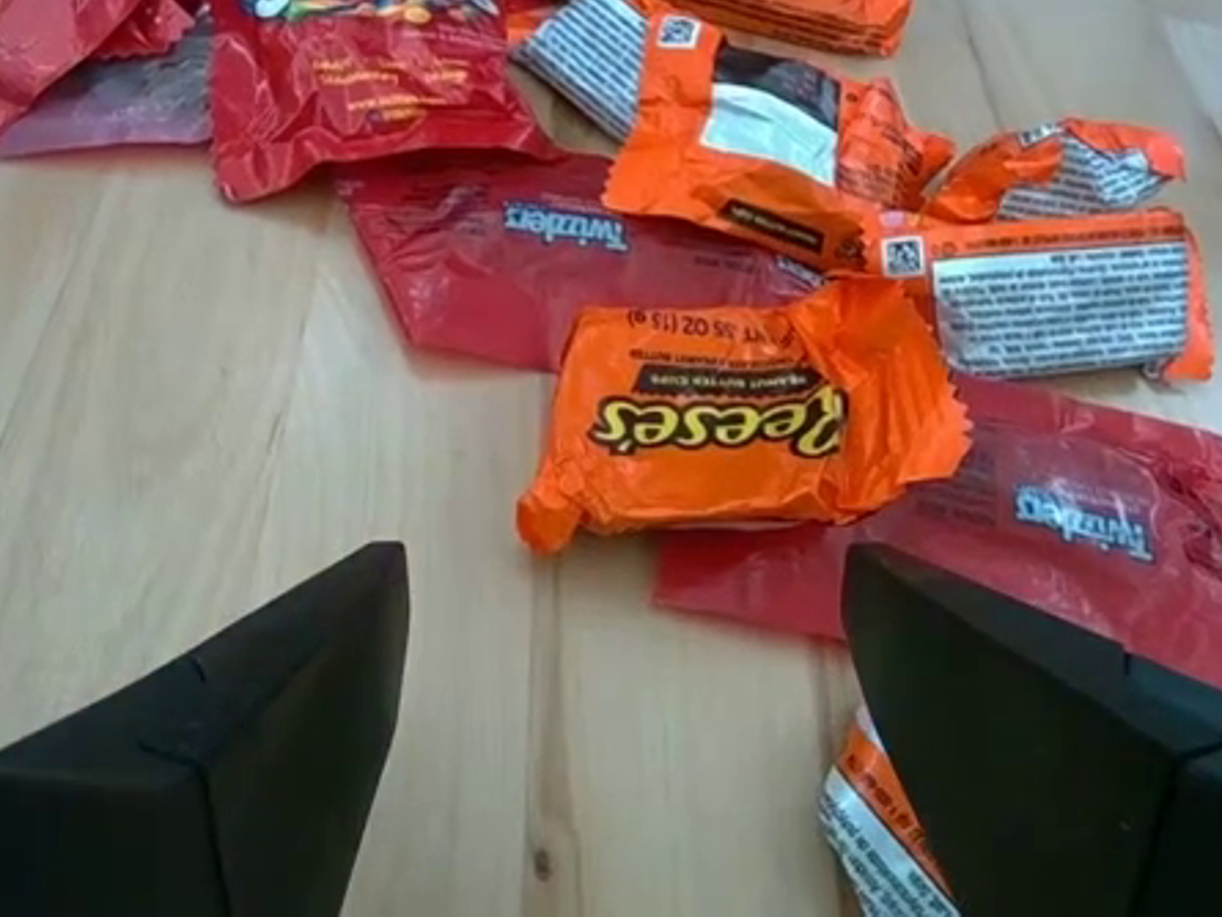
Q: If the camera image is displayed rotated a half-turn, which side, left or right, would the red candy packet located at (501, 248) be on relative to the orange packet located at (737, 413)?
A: right
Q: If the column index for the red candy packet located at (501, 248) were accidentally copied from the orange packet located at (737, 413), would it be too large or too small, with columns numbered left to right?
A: too large
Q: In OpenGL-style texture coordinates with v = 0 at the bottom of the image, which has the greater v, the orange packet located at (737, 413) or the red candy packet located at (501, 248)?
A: the red candy packet
